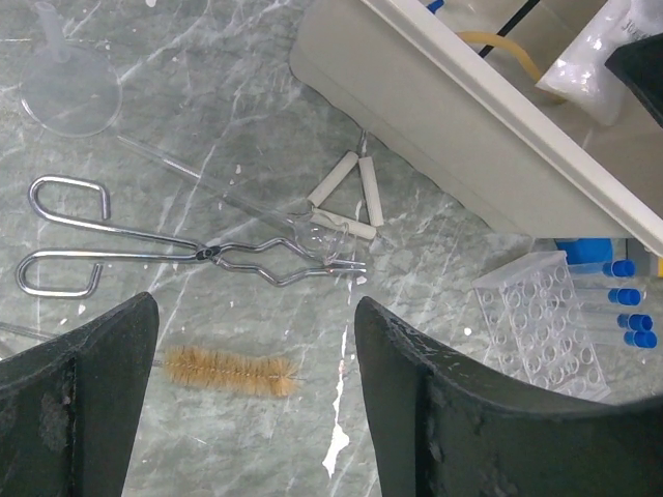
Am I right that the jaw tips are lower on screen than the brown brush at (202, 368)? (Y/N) N.
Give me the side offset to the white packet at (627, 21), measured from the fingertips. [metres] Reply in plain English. Centering the tool tip on the white packet at (627, 21) calls for a sideways translation of 0.220 metres right.
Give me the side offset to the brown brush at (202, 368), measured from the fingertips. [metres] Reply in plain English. Centering the tool tip on the brown brush at (202, 368) calls for a sideways translation of 0.042 metres left.
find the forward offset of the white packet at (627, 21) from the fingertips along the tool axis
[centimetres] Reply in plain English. Counting only the direction the gripper points, the white packet at (627, 21) is ahead of the jaw tips by 20.1 centimetres.
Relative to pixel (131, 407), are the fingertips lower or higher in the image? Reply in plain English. The fingertips are higher in the image.
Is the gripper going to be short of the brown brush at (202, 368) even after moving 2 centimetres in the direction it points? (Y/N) Y.
